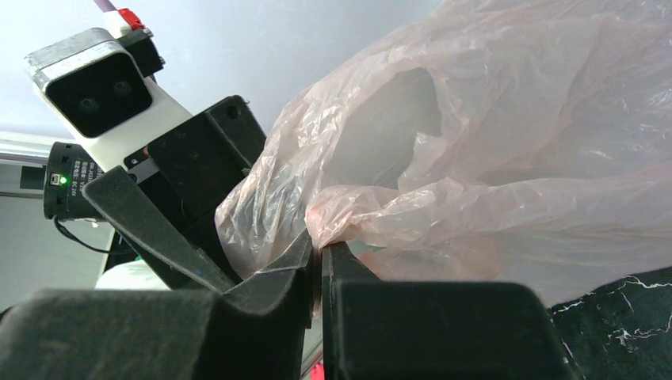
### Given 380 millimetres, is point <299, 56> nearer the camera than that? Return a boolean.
False

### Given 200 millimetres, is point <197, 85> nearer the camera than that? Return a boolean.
False

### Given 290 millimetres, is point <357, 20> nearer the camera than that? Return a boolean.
False

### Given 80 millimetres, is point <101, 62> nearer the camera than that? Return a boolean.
False

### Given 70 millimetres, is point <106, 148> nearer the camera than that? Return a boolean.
False

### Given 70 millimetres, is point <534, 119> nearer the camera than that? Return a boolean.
False

